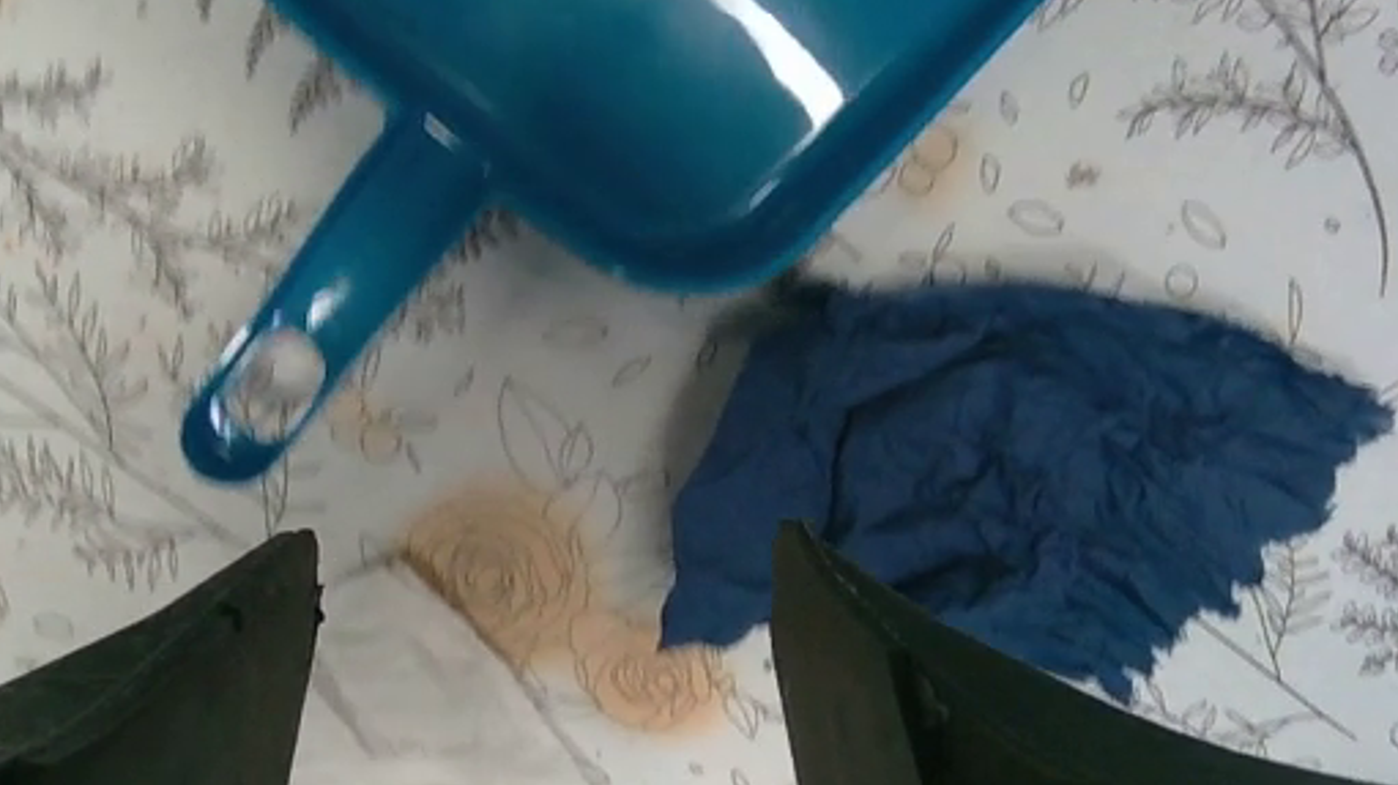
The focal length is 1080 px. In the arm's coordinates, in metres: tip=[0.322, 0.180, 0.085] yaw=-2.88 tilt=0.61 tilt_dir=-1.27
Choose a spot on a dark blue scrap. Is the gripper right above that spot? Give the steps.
Dark blue scrap: pixel (1065, 469)
Spot straight below the gripper: (558, 424)
Gap right in the image ≈ 0.099 m
Gap up in the image ≈ -0.006 m
Image right, in the arm's axes = (cos(yaw), sin(yaw)) = (cos(-2.88), sin(-2.88)) = (-0.966, -0.259)
Image up, in the arm's axes = (-sin(yaw), cos(yaw)) = (0.259, -0.966)
Move = gap right × image right + gap up × image up = 0.099 × (-0.966, -0.259) + (-0.006) × (0.259, -0.966) = (-0.097, -0.020) m
New position = tip + move = (0.322, 0.180) + (-0.097, -0.020) = (0.225, 0.160) m
Distance to move = √((-0.097)² + (-0.020)²) = 0.099 m
Lined up (within 0.02 m)? 0.099 ≥ 0.02, so no
